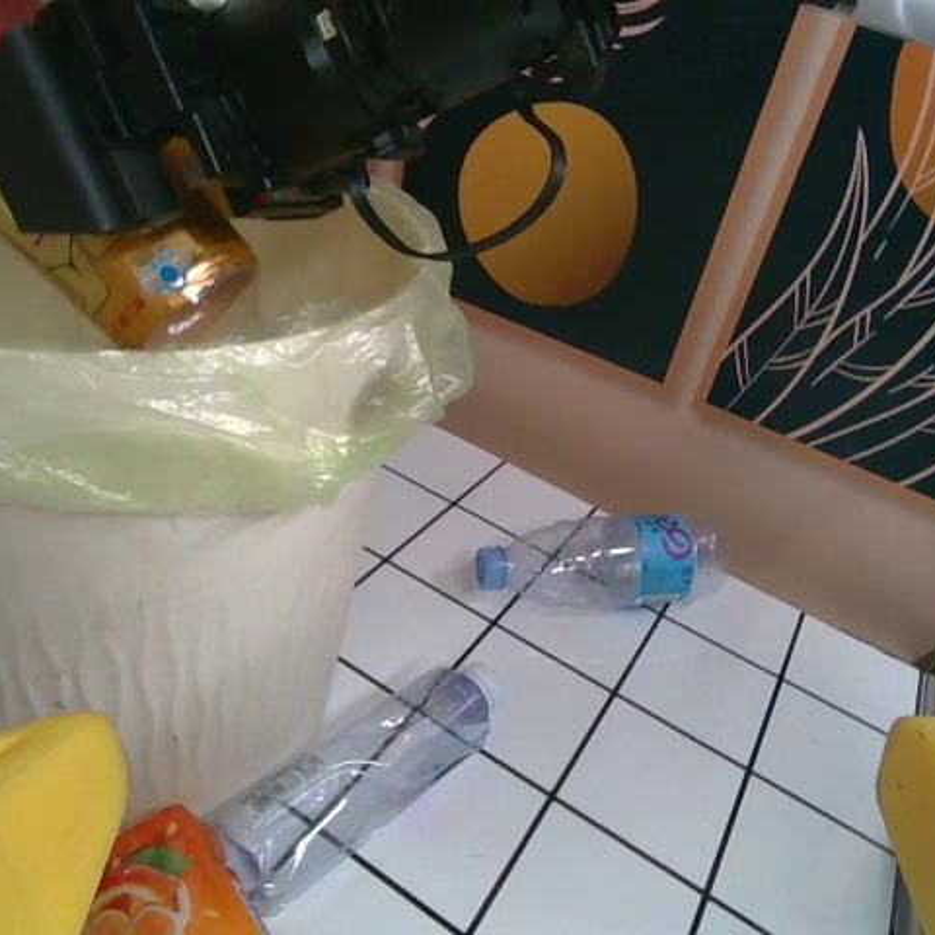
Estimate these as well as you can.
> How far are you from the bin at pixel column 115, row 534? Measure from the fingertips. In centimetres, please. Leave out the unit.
19.8
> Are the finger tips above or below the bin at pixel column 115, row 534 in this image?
below
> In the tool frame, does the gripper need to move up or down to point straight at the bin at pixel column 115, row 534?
down
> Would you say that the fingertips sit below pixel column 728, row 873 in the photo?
no
